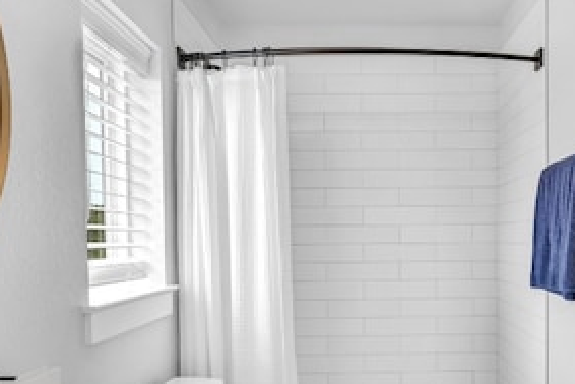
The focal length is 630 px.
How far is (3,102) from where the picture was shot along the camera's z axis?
132 cm

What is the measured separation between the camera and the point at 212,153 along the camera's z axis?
253 cm

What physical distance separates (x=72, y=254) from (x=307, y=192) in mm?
1828

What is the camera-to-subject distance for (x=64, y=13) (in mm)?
1684

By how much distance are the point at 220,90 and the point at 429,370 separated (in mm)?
1780

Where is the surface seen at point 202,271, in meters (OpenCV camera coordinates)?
(-0.32, 0.31, 2.48)

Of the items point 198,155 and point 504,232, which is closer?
point 198,155

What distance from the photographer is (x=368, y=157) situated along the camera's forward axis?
10.9 ft

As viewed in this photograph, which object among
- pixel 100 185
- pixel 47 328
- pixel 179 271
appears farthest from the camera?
pixel 179 271

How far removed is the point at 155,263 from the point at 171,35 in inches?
34.2

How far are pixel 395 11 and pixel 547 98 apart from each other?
3.31 ft

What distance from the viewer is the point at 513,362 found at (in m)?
2.86

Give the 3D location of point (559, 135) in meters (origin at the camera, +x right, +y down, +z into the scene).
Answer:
(1.02, -0.21, 2.27)

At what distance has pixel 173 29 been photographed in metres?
2.58

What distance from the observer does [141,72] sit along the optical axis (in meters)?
2.41

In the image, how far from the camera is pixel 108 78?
2194 millimetres

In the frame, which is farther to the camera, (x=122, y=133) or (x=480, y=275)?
(x=480, y=275)

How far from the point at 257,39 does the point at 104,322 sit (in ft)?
6.76

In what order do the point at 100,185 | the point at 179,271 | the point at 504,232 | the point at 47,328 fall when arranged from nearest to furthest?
the point at 47,328 < the point at 100,185 < the point at 179,271 < the point at 504,232

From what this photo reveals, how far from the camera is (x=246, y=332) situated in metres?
2.50

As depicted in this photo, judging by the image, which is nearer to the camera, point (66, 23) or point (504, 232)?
point (66, 23)

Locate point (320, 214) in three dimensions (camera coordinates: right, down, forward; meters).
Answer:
(0.18, 0.13, 3.34)

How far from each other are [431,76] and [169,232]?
5.38 feet
